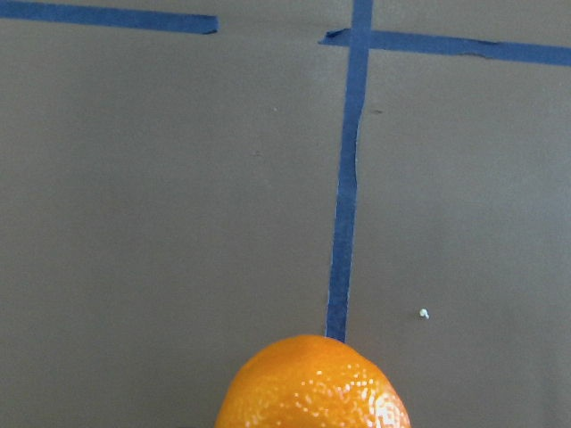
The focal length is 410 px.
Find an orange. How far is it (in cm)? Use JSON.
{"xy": [306, 381], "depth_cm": 14.5}
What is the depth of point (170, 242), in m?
0.199
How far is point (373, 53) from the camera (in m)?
0.209
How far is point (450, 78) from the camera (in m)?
0.207
